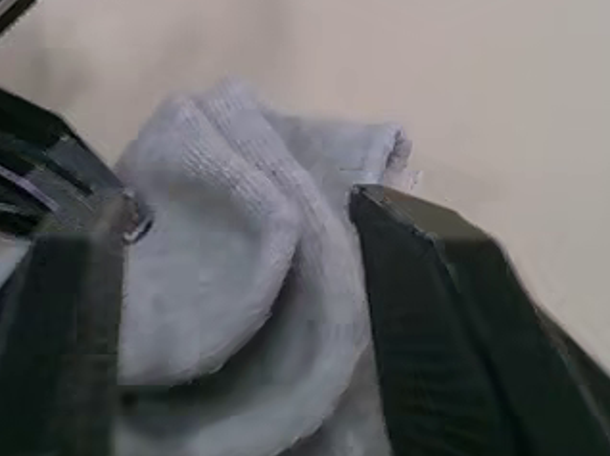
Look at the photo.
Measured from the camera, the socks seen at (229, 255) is 149 millimeters away.
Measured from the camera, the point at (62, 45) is 257 millimeters away.
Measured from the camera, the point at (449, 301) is 74 millimeters away.
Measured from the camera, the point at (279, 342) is 134 millimeters away.
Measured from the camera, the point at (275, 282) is 136 millimeters away.
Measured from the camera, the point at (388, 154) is 160 millimeters away.
